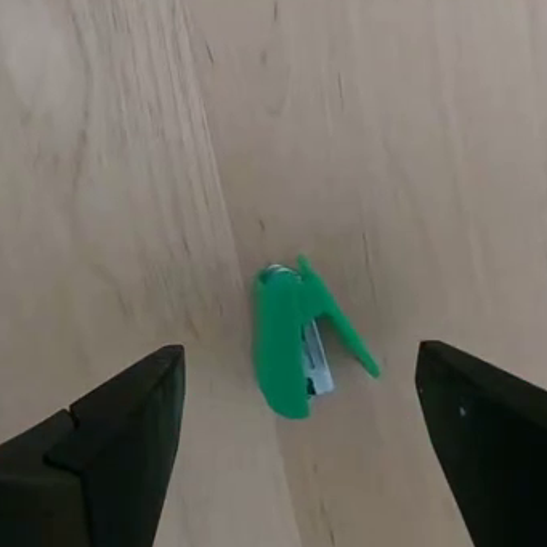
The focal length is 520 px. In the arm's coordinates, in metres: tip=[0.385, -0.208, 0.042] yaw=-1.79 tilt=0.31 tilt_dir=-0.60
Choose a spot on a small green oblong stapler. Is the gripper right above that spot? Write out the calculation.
Small green oblong stapler: at (295, 300)
Where the gripper would land: (279, 339)
Error right in the image ≈ 0.004 m
Error up in the image ≈ 0.010 m
Image right, in the arm's axes = (cos(yaw), sin(yaw)) = (cos(-1.79), sin(-1.79)) = (-0.217, -0.976)
Image up, in the arm's axes = (-sin(yaw), cos(yaw)) = (0.976, -0.217)
Move = error right × image right + error up × image up = 0.004 × (-0.217, -0.976) + 0.010 × (0.976, -0.217) = (0.009, -0.006) m
Goal = tip + move = (0.385, -0.208) + (0.009, -0.006) = (0.394, -0.214) m
Distance to move = √(0.009² + (-0.006)²) = 0.011 m
Lined up (within 0.02 m)? 0.011 < 0.02, so yes
